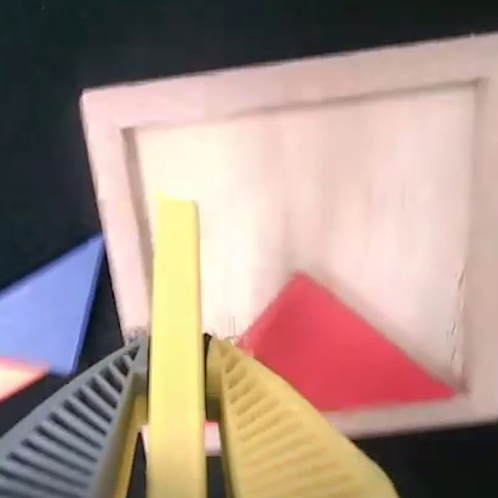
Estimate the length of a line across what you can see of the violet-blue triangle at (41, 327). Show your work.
Real size ~ 3.4 cm
Opposite edges: (16, 283), (68, 373)
Size in pixels = sqrt((68 - 16)**2 + (373 - 283)**2) = 104 px
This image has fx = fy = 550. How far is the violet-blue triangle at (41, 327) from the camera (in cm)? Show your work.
Distance = focal length * real size / size in pixels = 550 * 3.4 / 104 = 18.0 cm
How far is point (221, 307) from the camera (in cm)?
17.5
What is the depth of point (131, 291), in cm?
17.4
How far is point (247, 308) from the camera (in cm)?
17.6
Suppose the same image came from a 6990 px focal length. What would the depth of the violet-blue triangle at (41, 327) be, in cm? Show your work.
Distance = focal length * real size / size in pixels = 6990 * 3.4 / 104 = 228.5 cm
